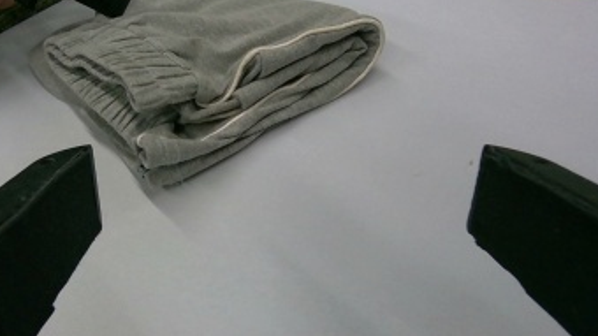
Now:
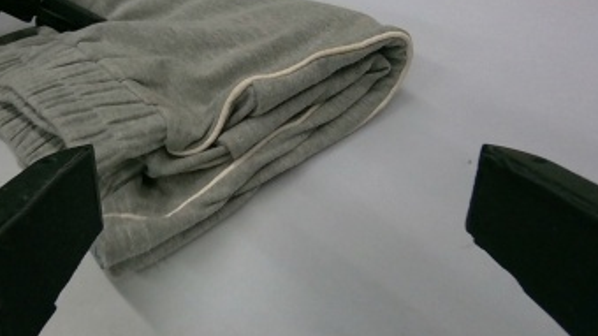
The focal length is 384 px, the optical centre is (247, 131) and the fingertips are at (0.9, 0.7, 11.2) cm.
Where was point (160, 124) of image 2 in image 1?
[193, 81]
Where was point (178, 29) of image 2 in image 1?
[206, 19]
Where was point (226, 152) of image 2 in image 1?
[238, 104]
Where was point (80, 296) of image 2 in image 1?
[122, 204]
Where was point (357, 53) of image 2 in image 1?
[338, 33]
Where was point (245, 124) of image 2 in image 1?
[253, 83]
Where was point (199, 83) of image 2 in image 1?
[221, 57]
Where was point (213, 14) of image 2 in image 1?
[233, 11]
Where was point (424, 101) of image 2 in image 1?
[396, 77]
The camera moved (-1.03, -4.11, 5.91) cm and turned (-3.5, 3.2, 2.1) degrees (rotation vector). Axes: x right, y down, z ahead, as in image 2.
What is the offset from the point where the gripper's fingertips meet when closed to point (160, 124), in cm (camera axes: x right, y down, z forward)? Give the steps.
Same point in image 1: (193, 81)
Lens distortion: small
Without the rotation = (193, 81) rotated by (3.5, -3.2, -2.1) degrees = (168, 59)
Shift in y = 59 - 124 = -65 px
Pixels from centre = 59 - 131 = -72 px
Depth = (focal length * move down - pixels from centre * move ahead) / shift = (384 * (-4.11) - (-72) * 5.91) / (-65) = (-1578.24 - (-425.52)) / (-65) = -1152.72 / (-65) = 17.7 cm
Right of the camera = (x - centre x) * depth / focal length = (160 - 247) * 17.7 / 384 = -4.0 cm
Down from the camera = (y - centre y) * depth / focal length = (124 - 131) * 17.7 / 384 = -0.3 cm
From the fingertips = (right, down, depth) - fingertips = (-4.0, -0.3, 17.7) - (0.9, 0.7, 11.2) = (-4.9, -1.0, 6.5) cm
Would the fingertips close on that exact spot? no
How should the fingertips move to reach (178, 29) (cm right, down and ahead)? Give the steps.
Same point in image 1: (206, 19)
Lens distortion: small
Without the rotation = (206, 19) rotated by (3.5, -3.2, -2.1) degrees = (178, -6)
Shift in y = -6 - 29 = -35 px
Pixels from centre = -6 - 131 = -137 px
Depth = (focal length * move down - pixels from centre * move ahead) / shift = (384 * (-4.11) - (-137) * 5.91) / (-35) = (-1578.24 - (-809.67)) / (-35) = -768.57 / (-35) = 22.0 cm
Right of the camera = (x - centre x) * depth / focal length = (178 - 247) * 22.0 / 384 = -4.0 cm
Down from the camera = (y - centre y) * depth / focal length = (29 - 131) * 22.0 / 384 = -5.8 cm
From the fingertips = (right, down, depth) - fingertips = (-4.0, -5.8, 22.0) - (0.9, 0.7, 11.2) = (-4.9, -6.5, 10.8) cm
Would the fingertips close on that exact spot? no
